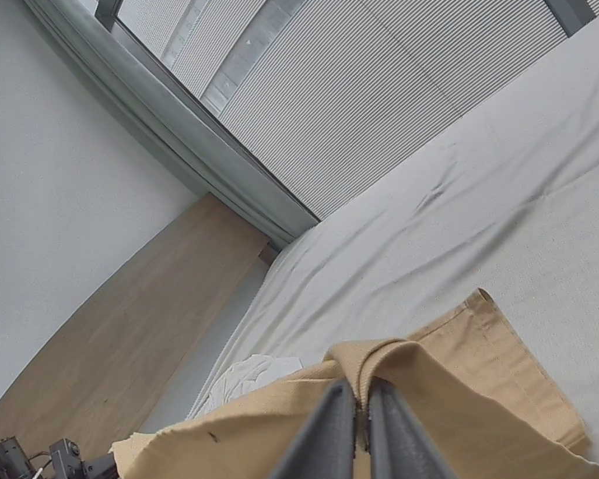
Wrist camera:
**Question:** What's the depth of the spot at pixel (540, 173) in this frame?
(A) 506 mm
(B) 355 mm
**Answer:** B

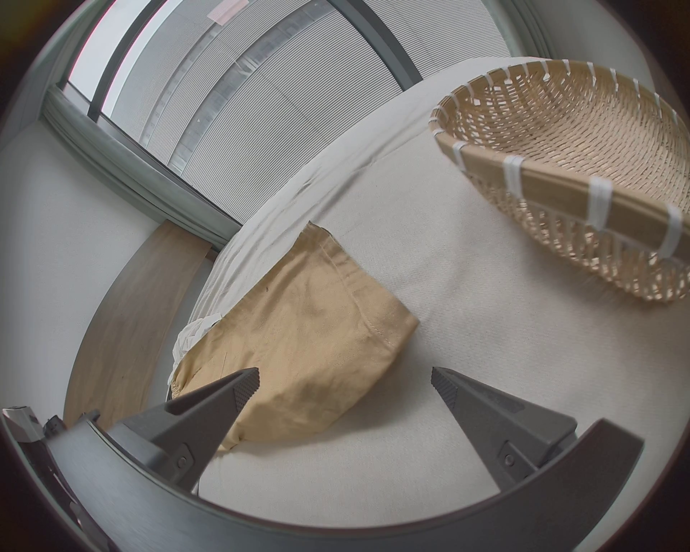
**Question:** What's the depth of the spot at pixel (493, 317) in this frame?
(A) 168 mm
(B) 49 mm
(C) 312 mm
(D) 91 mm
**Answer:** D

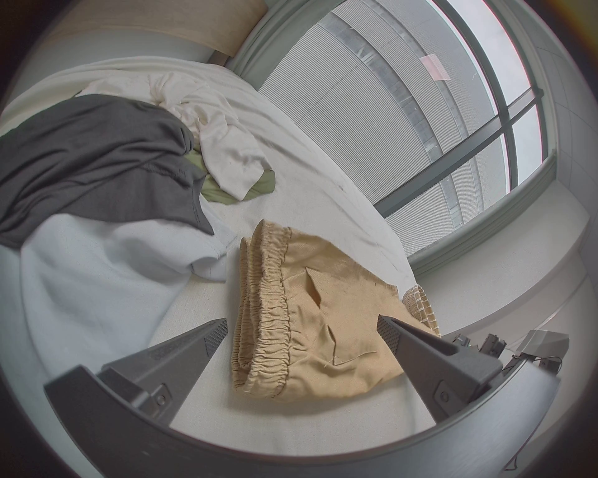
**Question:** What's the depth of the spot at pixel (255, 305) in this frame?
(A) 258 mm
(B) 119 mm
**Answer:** B

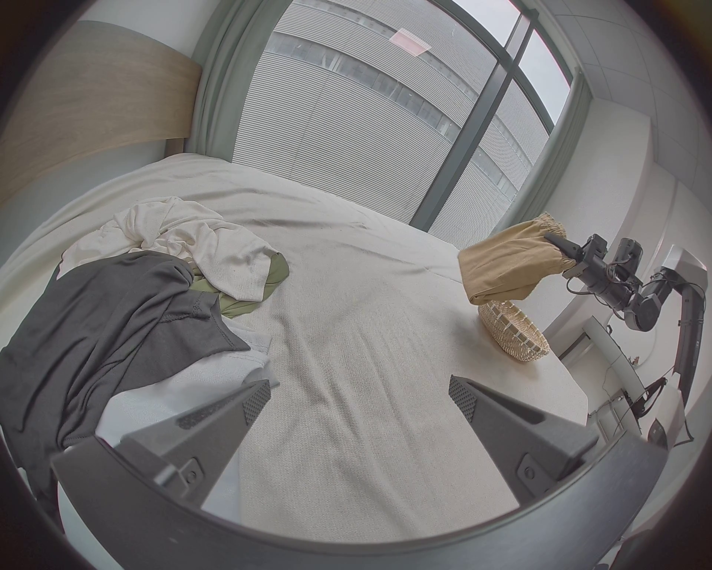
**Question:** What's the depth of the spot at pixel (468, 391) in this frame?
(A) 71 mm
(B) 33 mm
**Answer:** A

